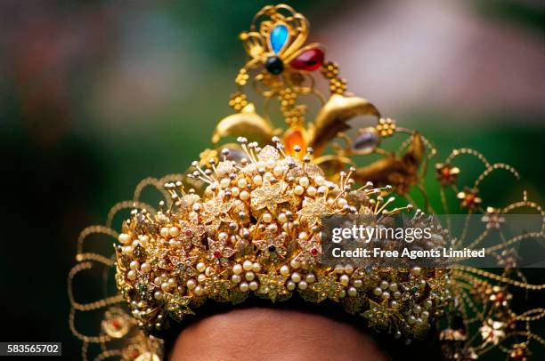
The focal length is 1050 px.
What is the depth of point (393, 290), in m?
0.518
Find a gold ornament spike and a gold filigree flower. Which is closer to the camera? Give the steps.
Gold ornament spike: at (337, 118), depth ≈ 62.6 cm
Gold filigree flower: at (269, 196), depth ≈ 51.6 cm
Depths: 51.6 < 62.6
Answer: gold filigree flower
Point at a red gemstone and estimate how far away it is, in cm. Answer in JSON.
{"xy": [308, 60], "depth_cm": 61.7}
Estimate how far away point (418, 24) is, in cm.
78.3
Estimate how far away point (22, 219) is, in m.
0.780
